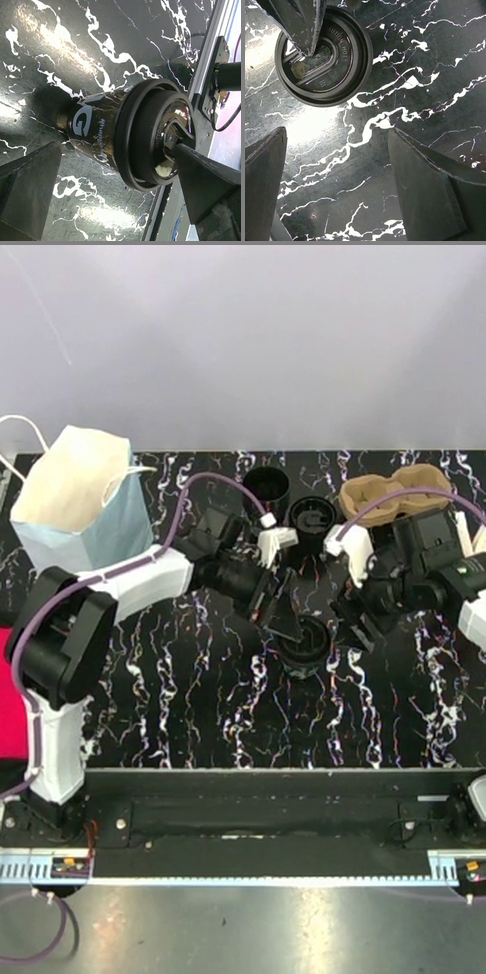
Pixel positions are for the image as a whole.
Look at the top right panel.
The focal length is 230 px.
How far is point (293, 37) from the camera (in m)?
0.174
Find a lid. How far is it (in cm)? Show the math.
Position in the image: (323, 57)
Opposite edges: (282, 83), (368, 36)
Span in the image = sqrt((368 - 282)^2 + (83 - 36)^2) = 98 px
True span: about 8.4 cm
Depth = focal length * true span / span in the image = 230 * 8.4 / 98 = 19.7 cm
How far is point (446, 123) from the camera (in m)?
0.293
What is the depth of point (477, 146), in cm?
29.1
